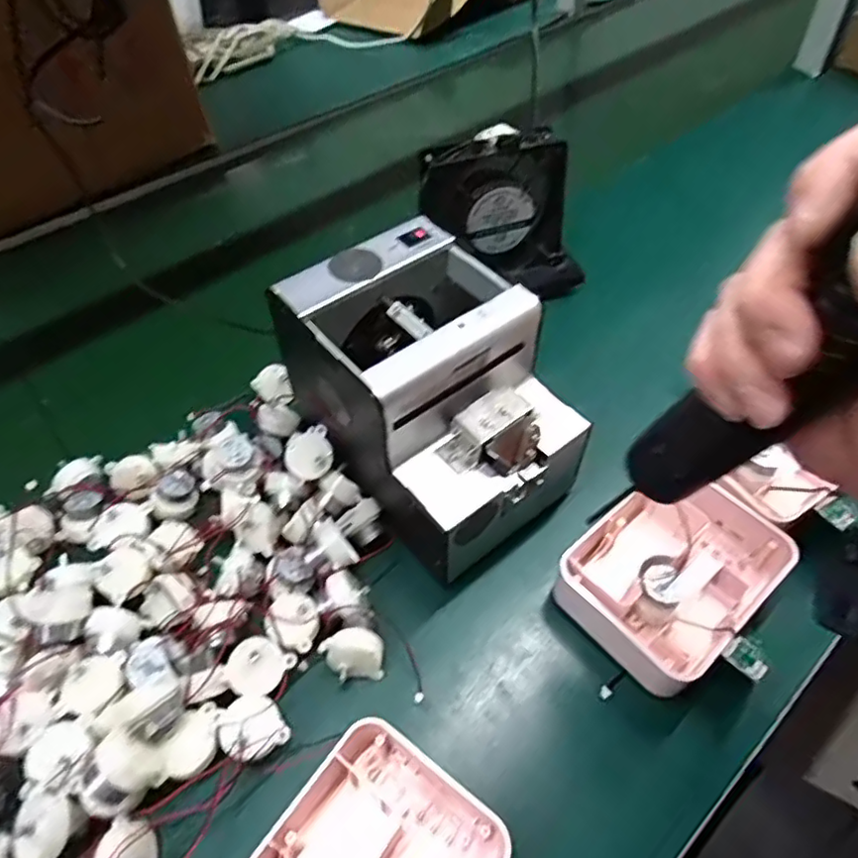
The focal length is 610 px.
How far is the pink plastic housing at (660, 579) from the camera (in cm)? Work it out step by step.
Endpoints: (742, 501), (601, 649)
True size ≈ 13.3 cm
Apparent size = sqrt((742 - 601)^2 + (649 - 501)^2) = 204 px
Depth = focal length * true size / apparent size = 610 * 13.3 / 204 = 39.8 cm
